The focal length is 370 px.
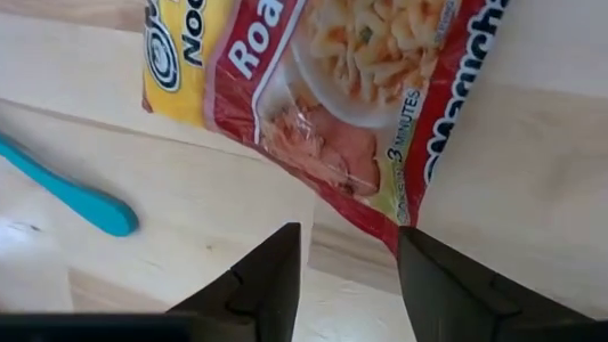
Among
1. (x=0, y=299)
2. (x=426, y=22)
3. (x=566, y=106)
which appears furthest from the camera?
(x=0, y=299)

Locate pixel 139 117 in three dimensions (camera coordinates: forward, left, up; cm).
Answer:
(17.4, 7.6, 2.5)

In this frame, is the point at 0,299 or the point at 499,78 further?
the point at 0,299

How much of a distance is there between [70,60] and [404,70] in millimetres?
165

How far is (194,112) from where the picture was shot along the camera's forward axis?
121mm

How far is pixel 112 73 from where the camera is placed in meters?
0.173

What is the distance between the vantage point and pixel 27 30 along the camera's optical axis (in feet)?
0.608

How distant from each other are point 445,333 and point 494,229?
0.228 ft

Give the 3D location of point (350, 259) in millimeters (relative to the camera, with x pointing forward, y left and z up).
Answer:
(153, -20, -37)

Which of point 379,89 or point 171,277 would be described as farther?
point 171,277

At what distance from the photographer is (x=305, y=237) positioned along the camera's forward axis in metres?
0.159

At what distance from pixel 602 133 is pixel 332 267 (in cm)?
10.7

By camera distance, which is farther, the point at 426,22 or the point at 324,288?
the point at 324,288

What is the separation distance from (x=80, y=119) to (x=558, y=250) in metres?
0.217

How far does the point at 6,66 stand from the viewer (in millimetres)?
199

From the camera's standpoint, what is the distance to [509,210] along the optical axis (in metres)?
0.125

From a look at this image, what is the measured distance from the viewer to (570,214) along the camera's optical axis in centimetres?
11.8

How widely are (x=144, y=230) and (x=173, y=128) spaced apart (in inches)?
2.43

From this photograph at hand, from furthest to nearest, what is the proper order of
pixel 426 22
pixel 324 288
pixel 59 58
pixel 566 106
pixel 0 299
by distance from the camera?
pixel 0 299
pixel 59 58
pixel 324 288
pixel 566 106
pixel 426 22

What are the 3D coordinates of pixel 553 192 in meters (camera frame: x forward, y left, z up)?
(0.118, -0.082, -0.007)

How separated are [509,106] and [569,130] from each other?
1.9cm

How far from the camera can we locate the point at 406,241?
9.2 cm

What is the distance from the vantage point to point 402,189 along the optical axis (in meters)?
0.103
